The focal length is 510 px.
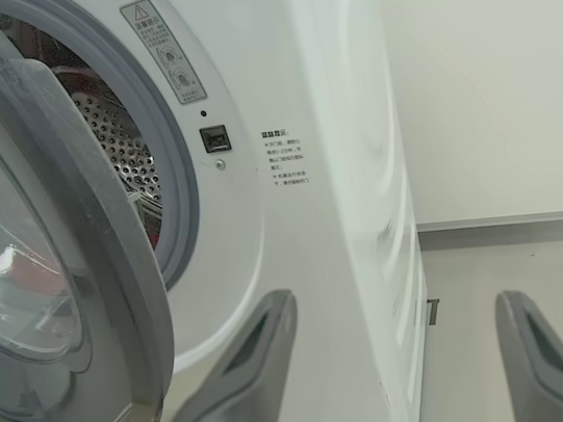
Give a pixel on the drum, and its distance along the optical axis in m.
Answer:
(122,140), 0.508 m

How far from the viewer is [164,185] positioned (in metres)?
0.48

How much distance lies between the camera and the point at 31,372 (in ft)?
1.68

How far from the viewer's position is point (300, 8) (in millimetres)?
389

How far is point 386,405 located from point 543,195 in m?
0.63

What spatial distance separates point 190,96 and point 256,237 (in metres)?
0.12

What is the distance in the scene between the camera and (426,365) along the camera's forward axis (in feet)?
2.53

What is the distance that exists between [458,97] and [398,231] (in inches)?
15.24

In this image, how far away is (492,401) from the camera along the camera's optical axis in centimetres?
65.4

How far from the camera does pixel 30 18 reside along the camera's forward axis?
443 millimetres

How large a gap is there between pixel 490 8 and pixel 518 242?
47.6 cm

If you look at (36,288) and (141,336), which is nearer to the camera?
(141,336)

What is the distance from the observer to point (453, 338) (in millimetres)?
811

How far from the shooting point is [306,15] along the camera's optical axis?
395 mm

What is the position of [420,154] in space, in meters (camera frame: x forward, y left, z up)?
(0.970, -0.263, 0.111)

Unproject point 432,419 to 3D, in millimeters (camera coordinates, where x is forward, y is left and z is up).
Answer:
(660, -207, -289)

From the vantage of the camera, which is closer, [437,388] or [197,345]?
[197,345]
